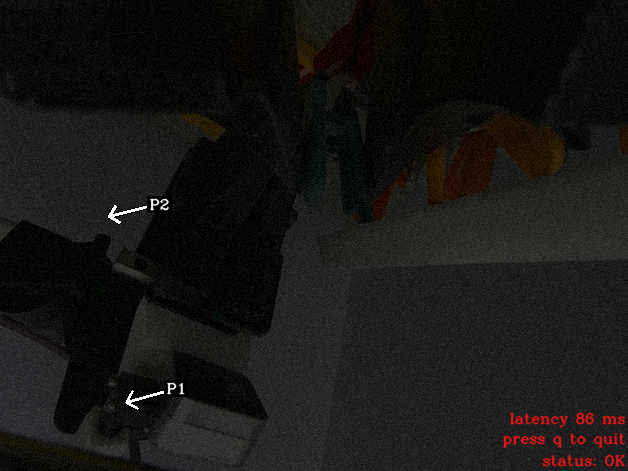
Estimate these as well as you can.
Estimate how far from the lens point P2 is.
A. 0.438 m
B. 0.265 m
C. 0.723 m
C
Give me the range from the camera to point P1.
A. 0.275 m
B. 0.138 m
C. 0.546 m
B
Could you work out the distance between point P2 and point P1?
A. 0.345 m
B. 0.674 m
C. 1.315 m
B
